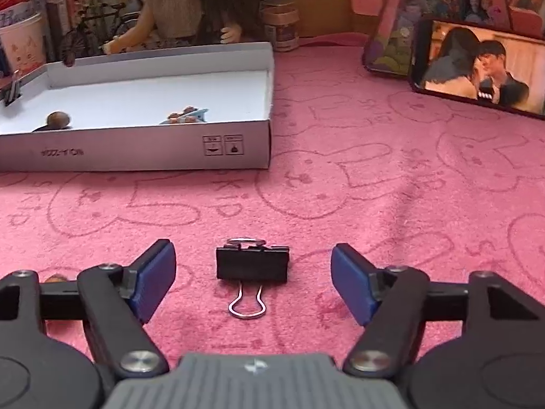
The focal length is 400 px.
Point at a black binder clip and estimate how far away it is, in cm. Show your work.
Pixel: (253, 264)
Endpoints: (218, 278), (287, 278)
Size in the image = 287 - 218 = 69 px
Physical size ~ 3.2 cm
Distance from the camera = focal length * physical size / size in the image = 400 * 3.2 / 69 = 18.6 cm
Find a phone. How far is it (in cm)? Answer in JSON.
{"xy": [490, 75], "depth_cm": 33.8}
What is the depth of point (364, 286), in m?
0.094
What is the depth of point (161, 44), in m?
0.529
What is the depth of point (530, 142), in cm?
27.8
